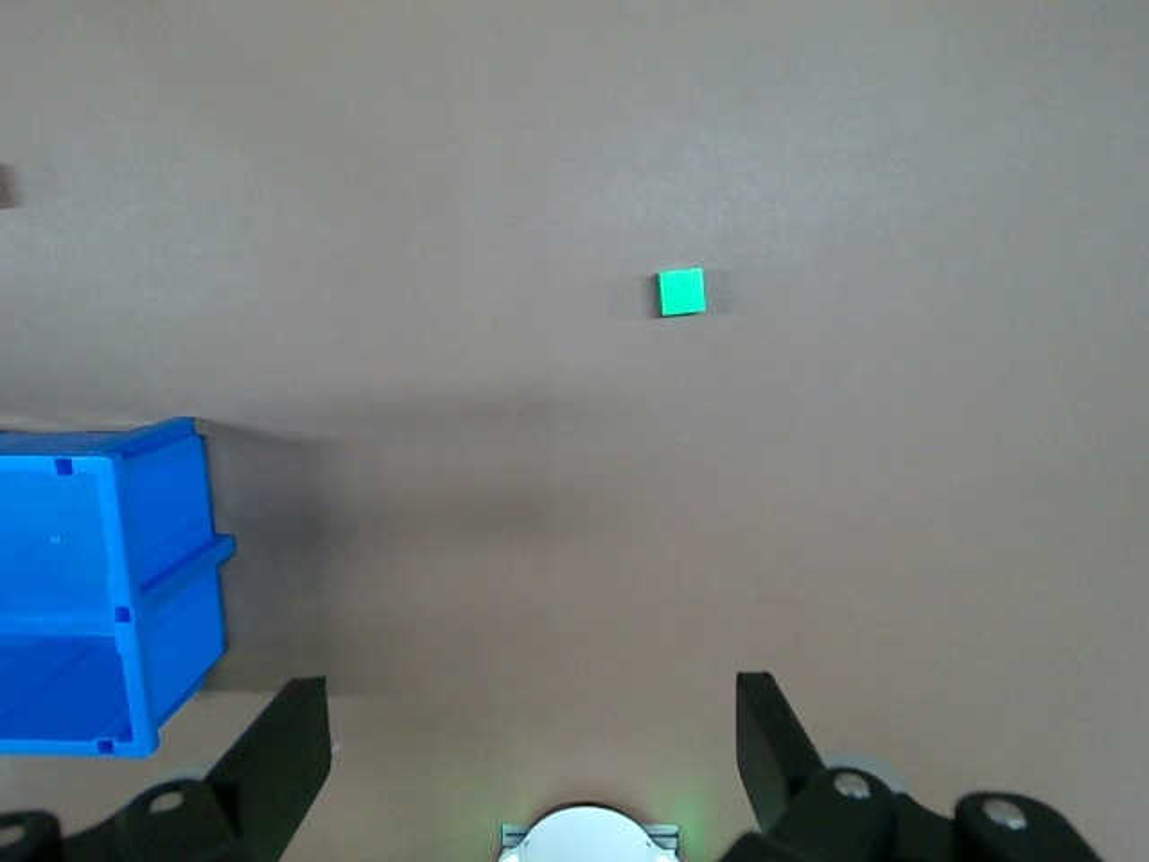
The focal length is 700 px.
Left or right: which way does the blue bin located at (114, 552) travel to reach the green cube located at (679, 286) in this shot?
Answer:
right
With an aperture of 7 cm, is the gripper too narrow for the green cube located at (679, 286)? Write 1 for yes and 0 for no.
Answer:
0
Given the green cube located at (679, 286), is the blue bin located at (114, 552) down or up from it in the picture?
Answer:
down
